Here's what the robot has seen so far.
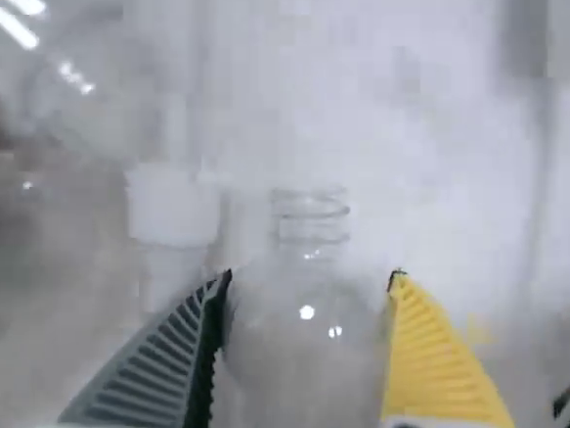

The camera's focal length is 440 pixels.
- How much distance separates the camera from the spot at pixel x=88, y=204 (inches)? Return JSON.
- {"answer_in": 4.8}
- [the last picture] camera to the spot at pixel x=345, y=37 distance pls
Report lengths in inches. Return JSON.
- {"answer_in": 4.6}
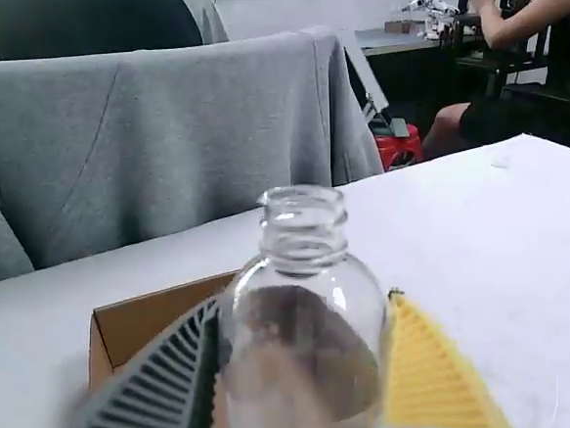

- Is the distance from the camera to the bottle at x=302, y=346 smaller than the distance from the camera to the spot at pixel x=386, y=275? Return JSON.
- {"answer": true}
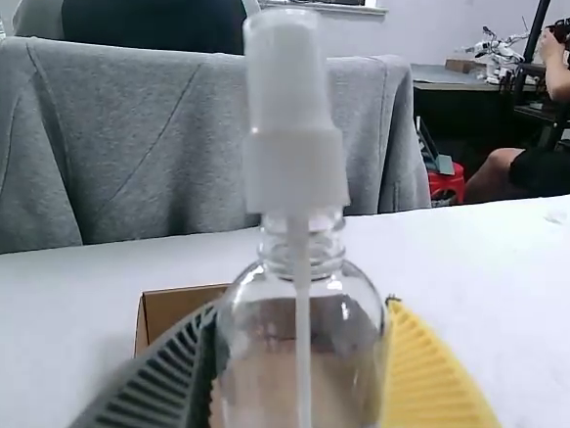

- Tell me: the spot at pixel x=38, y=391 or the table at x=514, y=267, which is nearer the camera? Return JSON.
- {"answer": "spot at pixel x=38, y=391"}
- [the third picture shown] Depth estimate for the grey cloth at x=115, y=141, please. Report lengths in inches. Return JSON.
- {"answer_in": 19.8}
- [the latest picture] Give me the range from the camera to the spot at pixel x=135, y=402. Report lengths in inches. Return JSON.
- {"answer_in": 3.3}
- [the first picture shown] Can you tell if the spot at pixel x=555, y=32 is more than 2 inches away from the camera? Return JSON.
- {"answer": true}
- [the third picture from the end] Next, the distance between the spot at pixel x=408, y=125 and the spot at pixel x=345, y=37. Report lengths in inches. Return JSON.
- {"answer_in": 1.1}
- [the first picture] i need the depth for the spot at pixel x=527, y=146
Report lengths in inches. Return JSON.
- {"answer_in": 4.8}
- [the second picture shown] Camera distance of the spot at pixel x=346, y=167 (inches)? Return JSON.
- {"answer_in": 24.4}
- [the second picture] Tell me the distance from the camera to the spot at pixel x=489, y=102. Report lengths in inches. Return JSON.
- {"answer_in": 53.0}
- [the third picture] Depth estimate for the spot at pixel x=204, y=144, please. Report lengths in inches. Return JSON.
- {"answer_in": 20.4}
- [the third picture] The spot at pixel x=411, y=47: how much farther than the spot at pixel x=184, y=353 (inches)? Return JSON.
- {"answer_in": 101.3}
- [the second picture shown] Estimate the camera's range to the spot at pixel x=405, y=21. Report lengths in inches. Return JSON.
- {"answer_in": 71.3}
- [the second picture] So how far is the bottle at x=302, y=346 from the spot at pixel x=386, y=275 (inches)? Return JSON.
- {"answer_in": 12.1}
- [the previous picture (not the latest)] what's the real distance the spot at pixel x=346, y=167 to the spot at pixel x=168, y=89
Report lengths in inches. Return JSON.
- {"answer_in": 10.9}
